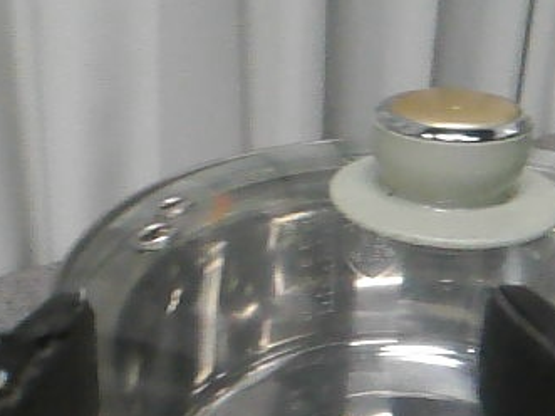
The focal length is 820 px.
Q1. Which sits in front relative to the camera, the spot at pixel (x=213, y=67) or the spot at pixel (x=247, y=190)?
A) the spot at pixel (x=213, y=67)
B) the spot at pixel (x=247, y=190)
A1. B

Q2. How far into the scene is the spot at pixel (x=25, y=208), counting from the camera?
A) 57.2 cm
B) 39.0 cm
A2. A

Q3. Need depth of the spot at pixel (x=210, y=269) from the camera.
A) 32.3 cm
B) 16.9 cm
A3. A

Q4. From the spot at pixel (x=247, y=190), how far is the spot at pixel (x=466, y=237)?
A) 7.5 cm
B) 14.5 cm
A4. B

